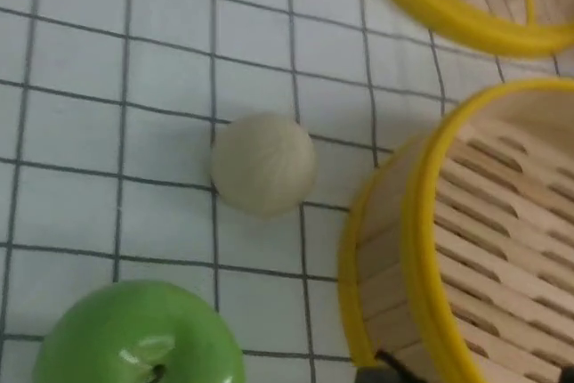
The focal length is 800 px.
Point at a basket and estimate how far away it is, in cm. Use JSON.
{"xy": [517, 4], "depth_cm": 50.3}
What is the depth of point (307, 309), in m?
0.39
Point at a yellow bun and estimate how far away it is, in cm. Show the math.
Position in the image: (264, 159)
Edges: (211, 165), (316, 165)
Size in pixels = 316 - 211 = 105 px
True size ~ 5.0 cm
Distance from the camera = focal length * true size / size in pixels = 800 * 5.0 / 105 = 38.1 cm
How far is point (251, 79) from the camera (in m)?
0.43
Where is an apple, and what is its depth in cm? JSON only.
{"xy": [138, 370], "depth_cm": 27.2}
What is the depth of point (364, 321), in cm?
37.4
